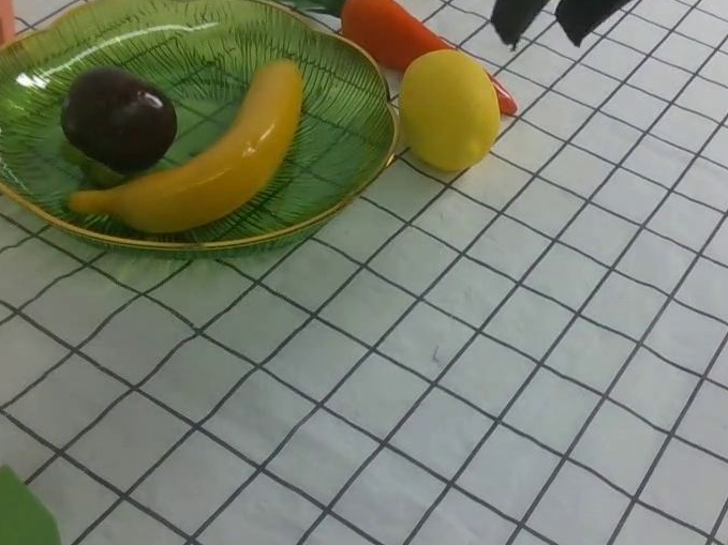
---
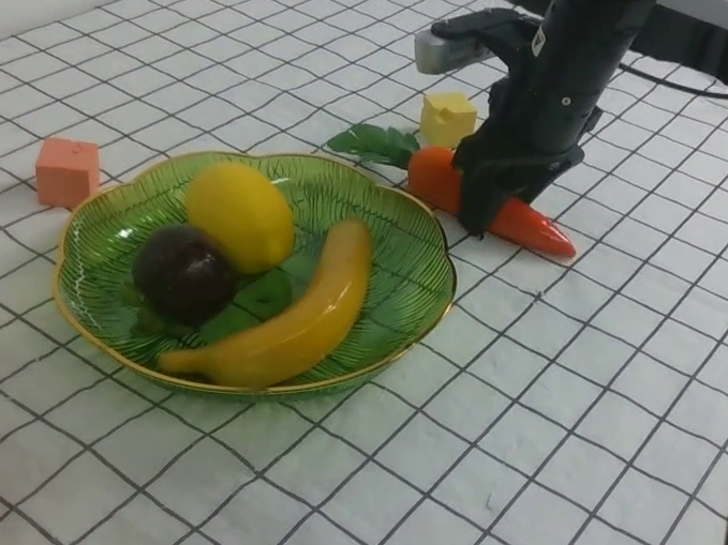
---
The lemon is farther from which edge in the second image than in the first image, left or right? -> Right.
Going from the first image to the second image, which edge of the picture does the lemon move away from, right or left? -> Right.
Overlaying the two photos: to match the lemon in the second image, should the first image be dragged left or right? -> Left.
